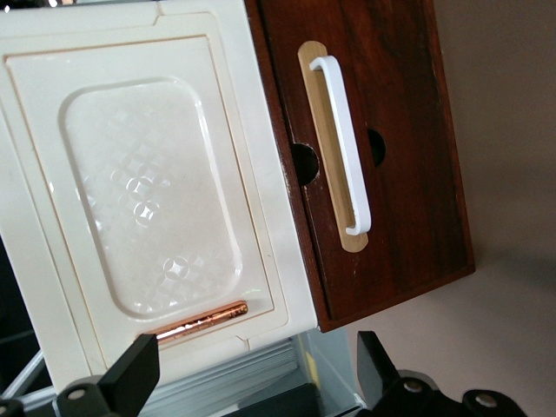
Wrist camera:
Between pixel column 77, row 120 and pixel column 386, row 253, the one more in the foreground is pixel column 77, row 120.
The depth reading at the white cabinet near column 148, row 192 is 12 inches.
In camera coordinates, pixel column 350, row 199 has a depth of 13 inches.
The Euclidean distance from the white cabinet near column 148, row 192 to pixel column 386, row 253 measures 10 inches.
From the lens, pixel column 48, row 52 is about 10 inches away.
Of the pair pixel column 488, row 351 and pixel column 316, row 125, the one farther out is pixel column 488, row 351.
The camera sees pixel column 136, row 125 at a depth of 11 inches.
